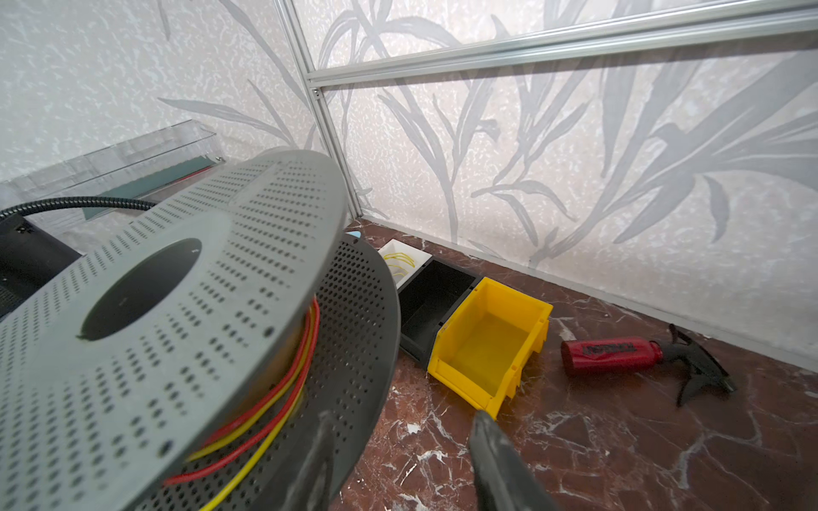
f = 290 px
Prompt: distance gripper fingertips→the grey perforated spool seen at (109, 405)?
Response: 82 millimetres

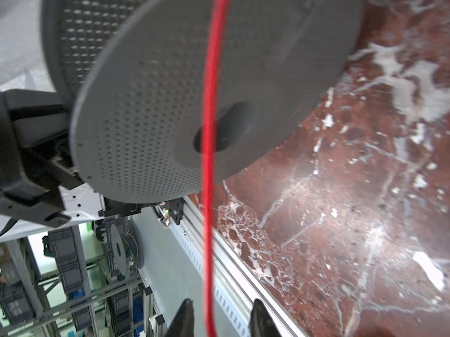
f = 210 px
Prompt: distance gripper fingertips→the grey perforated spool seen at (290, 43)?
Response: 127 millimetres

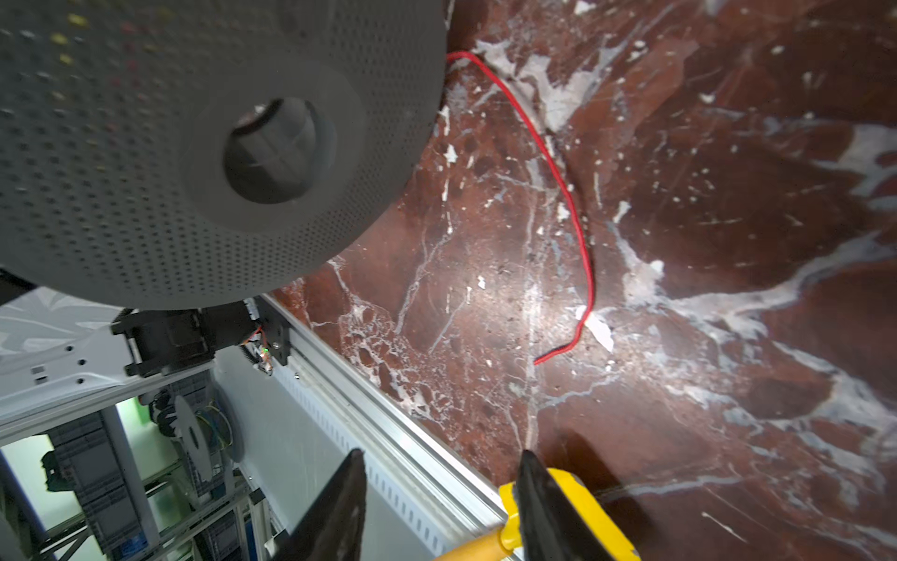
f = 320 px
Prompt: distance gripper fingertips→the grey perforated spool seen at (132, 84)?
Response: 135 millimetres

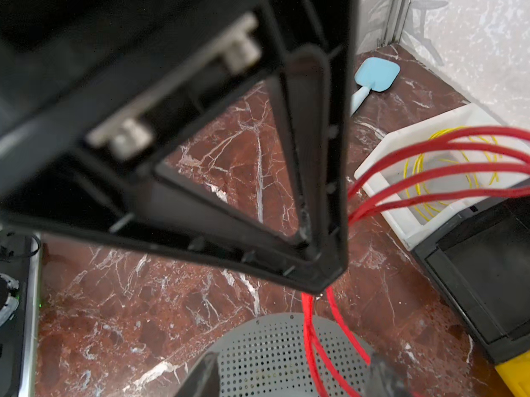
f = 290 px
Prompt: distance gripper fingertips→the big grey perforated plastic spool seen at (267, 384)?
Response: 159 millimetres

